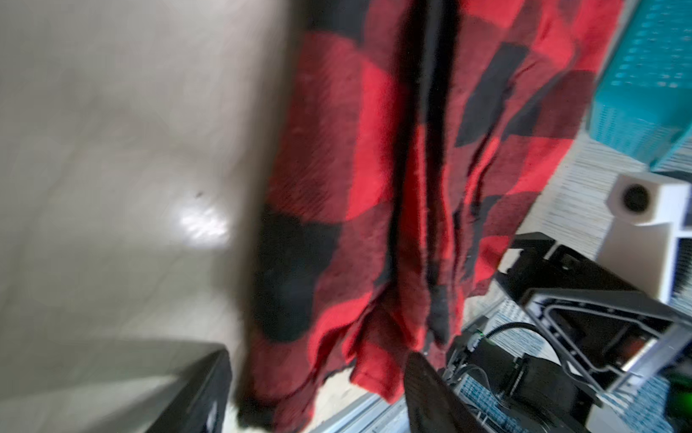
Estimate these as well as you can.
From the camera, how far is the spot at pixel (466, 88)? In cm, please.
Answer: approximately 8.9 cm
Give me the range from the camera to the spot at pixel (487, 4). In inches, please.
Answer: approximately 3.0 in
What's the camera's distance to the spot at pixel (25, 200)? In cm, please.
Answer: approximately 4.1 cm
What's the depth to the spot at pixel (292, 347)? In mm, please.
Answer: approximately 90 mm
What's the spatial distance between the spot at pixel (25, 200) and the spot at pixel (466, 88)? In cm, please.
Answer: approximately 10.7 cm
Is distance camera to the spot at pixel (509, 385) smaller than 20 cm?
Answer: no
